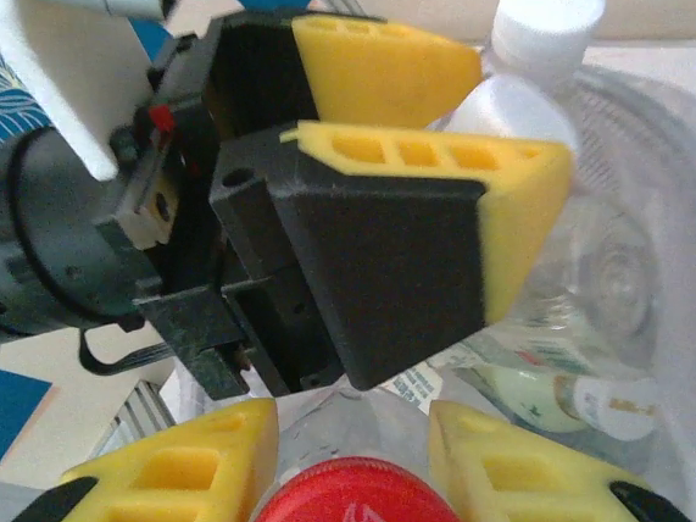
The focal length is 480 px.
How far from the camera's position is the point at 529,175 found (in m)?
0.090

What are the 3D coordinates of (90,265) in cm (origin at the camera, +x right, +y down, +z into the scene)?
(-6.6, 0.1, 12.2)

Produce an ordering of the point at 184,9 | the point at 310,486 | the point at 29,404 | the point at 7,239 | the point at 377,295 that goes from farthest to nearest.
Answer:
the point at 29,404 > the point at 184,9 > the point at 7,239 > the point at 377,295 > the point at 310,486

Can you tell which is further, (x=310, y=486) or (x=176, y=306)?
(x=176, y=306)

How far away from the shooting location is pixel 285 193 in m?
0.077

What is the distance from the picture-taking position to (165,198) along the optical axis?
103mm

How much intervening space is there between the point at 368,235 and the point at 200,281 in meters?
0.041

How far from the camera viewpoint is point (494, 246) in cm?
8.9

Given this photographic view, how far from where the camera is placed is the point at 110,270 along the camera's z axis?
0.402ft

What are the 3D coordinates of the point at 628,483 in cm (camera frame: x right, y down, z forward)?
(3.8, 3.0, 6.5)

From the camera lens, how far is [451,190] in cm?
8.2

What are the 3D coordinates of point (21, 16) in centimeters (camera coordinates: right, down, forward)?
(-6.1, -4.6, 8.8)

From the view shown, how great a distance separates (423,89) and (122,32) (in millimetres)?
93

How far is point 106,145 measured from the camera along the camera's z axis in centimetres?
10.7

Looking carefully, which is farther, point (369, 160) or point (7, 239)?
point (7, 239)

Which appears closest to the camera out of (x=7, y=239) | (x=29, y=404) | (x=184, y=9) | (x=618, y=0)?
(x=7, y=239)

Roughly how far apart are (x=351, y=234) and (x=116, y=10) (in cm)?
6.6

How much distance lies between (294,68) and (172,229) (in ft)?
0.241

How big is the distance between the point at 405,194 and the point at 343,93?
9.4cm

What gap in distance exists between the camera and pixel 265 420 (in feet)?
0.272

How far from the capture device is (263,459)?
0.071 meters

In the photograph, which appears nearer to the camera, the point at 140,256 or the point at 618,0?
the point at 140,256

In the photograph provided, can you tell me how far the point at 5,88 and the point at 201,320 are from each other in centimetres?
65.2
